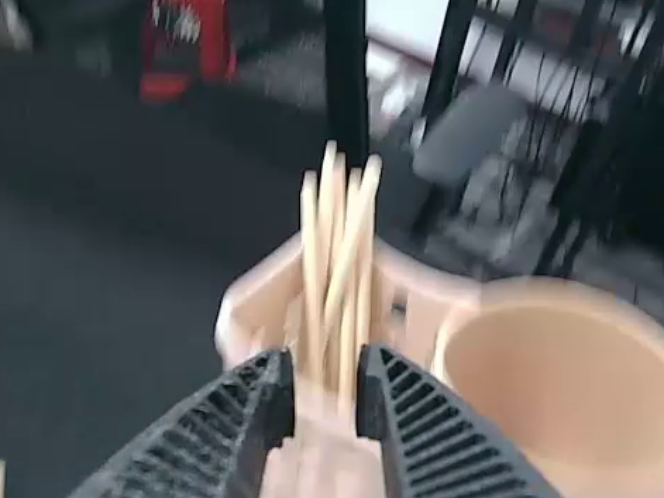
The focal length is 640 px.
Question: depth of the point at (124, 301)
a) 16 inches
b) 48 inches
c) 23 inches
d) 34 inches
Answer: a

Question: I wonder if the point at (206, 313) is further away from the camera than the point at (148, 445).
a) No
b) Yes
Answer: b

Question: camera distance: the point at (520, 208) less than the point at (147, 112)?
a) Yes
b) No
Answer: b

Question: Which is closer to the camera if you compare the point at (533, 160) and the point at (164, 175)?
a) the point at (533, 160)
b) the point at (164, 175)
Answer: b

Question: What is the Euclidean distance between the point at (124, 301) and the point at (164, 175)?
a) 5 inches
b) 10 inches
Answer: a

